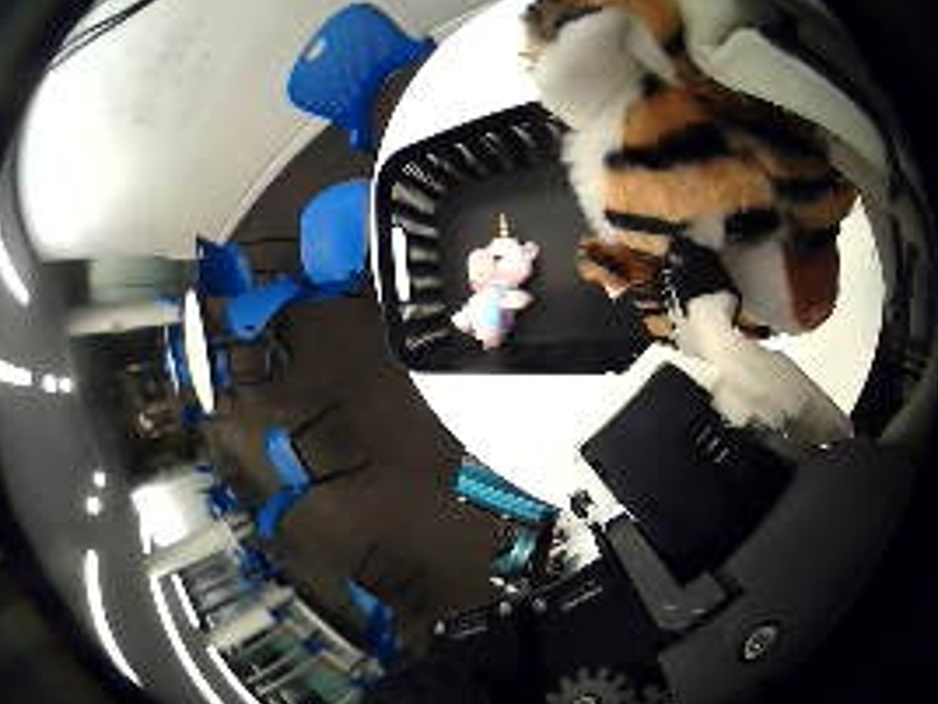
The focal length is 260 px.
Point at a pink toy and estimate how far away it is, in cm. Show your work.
Location: (498, 267)
Edges: (470, 265), (527, 306)
Size in pixels = √((527 − 470)² + (306 − 265)²) = 70 px
True size ≈ 9.1 cm
Depth = focal length × true size ÷ size in pixels = 260 × 9.1 ÷ 70 = 33.8 cm
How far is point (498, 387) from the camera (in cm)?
41.3
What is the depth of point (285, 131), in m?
1.68
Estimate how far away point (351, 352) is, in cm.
172.2
